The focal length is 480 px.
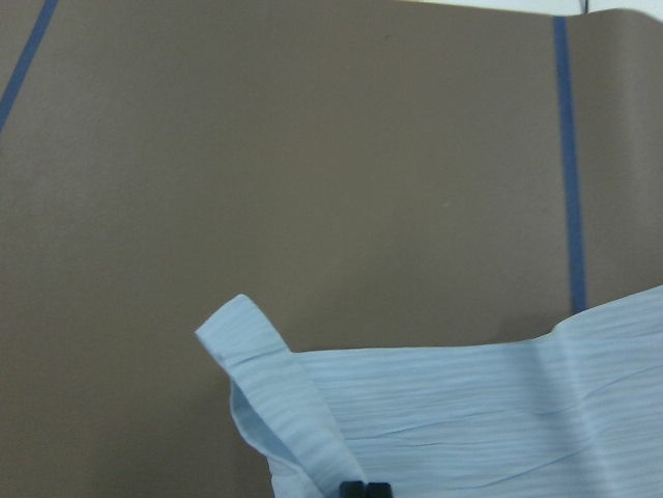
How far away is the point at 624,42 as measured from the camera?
37.7 centimetres

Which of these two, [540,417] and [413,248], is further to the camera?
[413,248]

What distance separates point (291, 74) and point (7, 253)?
0.741 feet

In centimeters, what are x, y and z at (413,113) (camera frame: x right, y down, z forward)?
(5.9, -10.0, 34.8)

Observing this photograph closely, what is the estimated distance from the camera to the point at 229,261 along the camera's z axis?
11.95 inches

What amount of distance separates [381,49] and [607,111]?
0.567ft

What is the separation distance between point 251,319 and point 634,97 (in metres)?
0.326

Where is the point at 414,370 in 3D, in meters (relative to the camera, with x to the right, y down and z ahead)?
(0.048, 0.069, 0.281)

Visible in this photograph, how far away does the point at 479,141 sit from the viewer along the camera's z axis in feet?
1.117

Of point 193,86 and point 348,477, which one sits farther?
point 193,86

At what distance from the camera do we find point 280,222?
314mm

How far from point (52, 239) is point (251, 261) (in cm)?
12.8

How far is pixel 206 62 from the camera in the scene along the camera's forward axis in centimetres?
35.9

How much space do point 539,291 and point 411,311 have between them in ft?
0.269

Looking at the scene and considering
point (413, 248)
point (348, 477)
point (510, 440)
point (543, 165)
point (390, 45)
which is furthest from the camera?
point (390, 45)

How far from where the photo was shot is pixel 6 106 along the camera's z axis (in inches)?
13.45

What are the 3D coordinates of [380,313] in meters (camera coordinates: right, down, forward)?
(0.030, 0.038, 0.294)

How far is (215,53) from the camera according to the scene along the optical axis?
36.3 cm

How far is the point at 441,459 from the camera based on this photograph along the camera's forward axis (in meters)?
0.265

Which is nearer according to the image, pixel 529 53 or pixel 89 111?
pixel 89 111

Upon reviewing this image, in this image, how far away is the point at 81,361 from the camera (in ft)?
0.916

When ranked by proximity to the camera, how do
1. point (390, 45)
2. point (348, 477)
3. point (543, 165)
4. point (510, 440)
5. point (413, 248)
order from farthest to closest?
point (390, 45)
point (543, 165)
point (413, 248)
point (510, 440)
point (348, 477)

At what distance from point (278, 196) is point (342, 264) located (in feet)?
0.208
